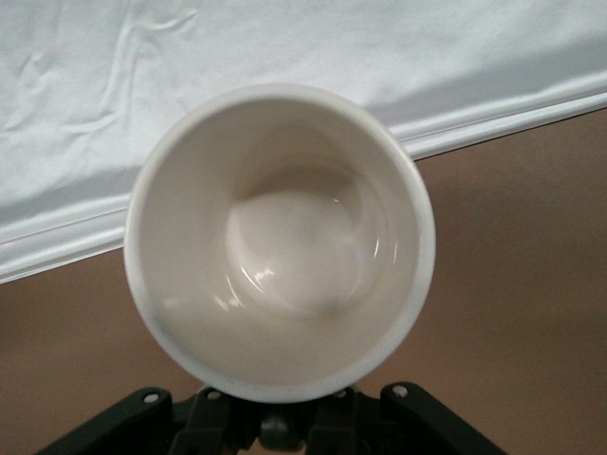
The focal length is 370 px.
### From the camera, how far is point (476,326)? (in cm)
From the viewpoint of this photo, point (476,326) is 28 centimeters away.

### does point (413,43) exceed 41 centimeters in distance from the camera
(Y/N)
N.

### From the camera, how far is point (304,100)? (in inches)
From the viewpoint of this photo, point (304,100) is 4 inches away.

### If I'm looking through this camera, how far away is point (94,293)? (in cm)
The distance from the camera to point (94,293) is 34 centimeters.

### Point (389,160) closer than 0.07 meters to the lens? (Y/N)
N.

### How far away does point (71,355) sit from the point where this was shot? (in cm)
Point (71,355) has a depth from the camera of 34 centimeters.

